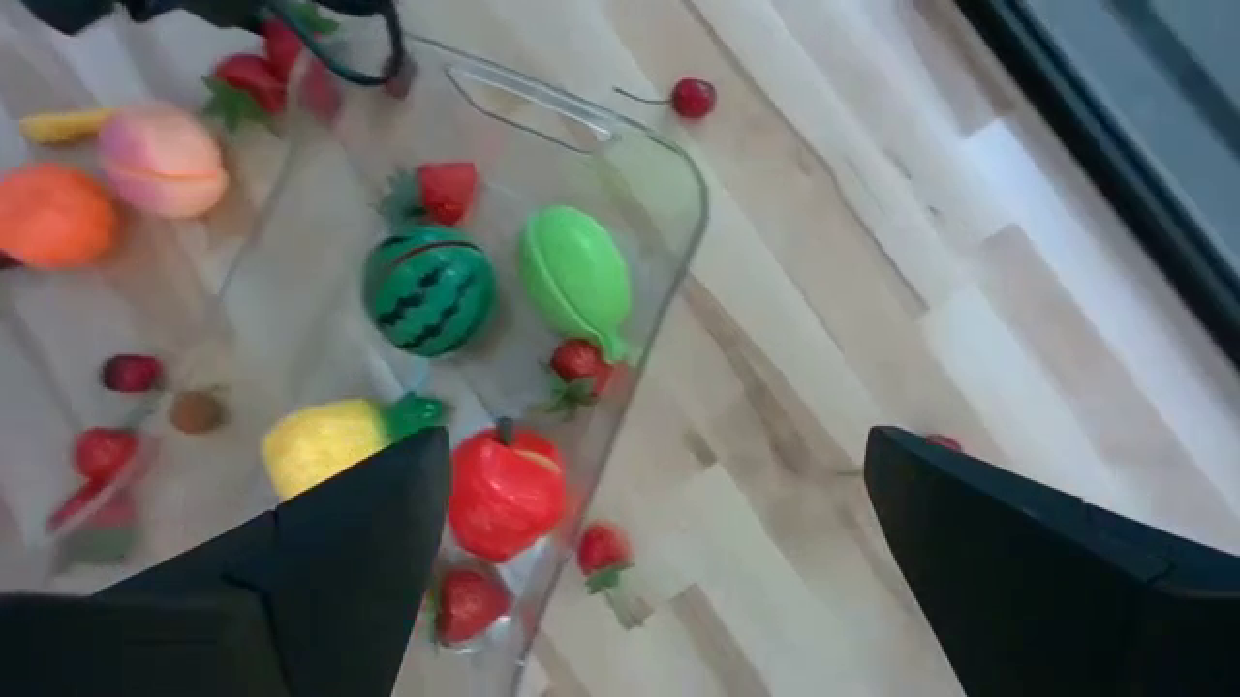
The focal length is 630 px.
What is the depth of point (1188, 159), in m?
1.30
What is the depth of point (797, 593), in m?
0.32
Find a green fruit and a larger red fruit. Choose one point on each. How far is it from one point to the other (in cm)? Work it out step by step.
Green fruit: pixel (570, 260), depth: about 29.8 cm
Larger red fruit: pixel (510, 492), depth: about 26.9 cm
Offset in the image plane: about 10.6 cm
Depth offset = 29.8 - 26.9 = 2.9 cm
Total distance = sqrt(offset in the image plane^2 + depth offset^2) = sqrt(10.6^2 + 2.9^2) = 11.0 cm
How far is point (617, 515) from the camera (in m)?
0.32
